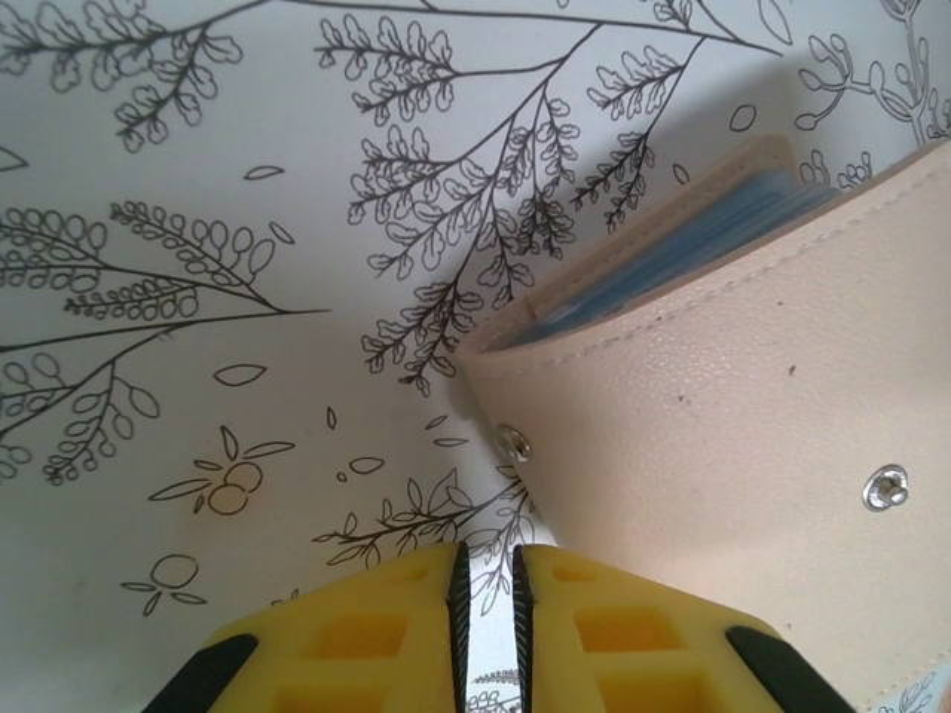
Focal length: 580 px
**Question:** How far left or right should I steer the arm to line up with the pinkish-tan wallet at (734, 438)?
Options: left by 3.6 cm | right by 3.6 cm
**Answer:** right by 3.6 cm

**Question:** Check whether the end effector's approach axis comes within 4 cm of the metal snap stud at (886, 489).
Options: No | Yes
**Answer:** No

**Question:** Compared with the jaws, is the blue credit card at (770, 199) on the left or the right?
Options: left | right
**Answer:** right

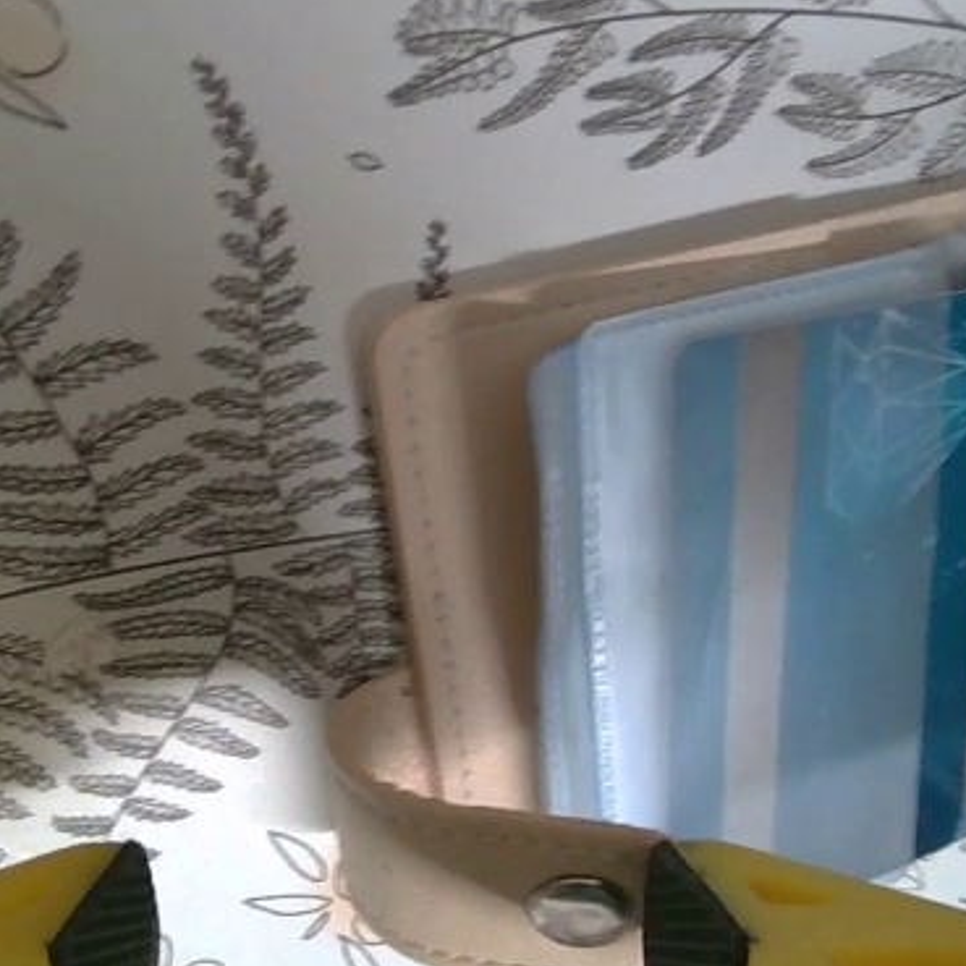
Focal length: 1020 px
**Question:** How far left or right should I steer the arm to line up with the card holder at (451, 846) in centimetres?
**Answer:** Right by 0.5 cm.

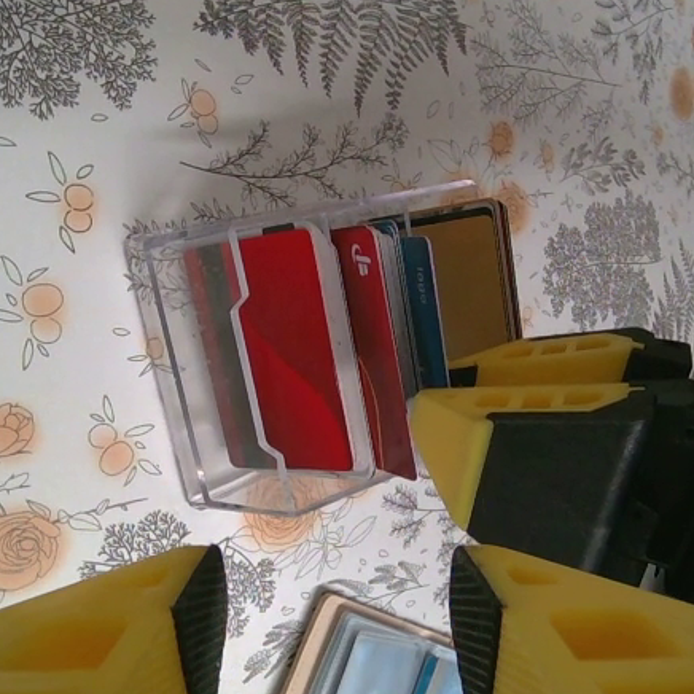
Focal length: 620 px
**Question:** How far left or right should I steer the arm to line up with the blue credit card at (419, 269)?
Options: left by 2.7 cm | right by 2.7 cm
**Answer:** right by 2.7 cm

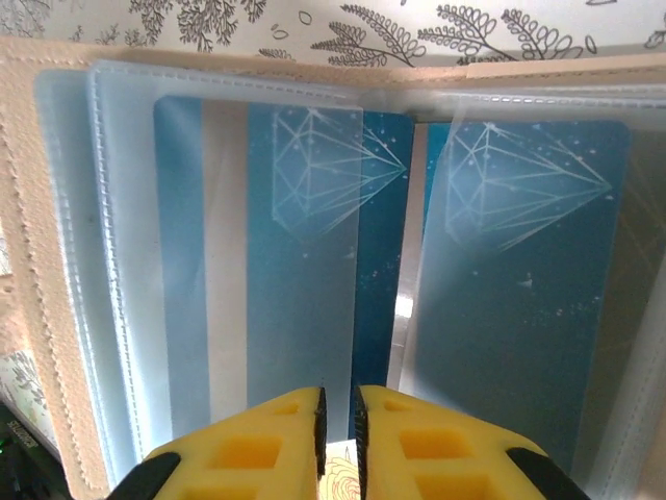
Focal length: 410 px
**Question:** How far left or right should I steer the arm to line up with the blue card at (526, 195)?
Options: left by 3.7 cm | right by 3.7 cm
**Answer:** right by 3.7 cm

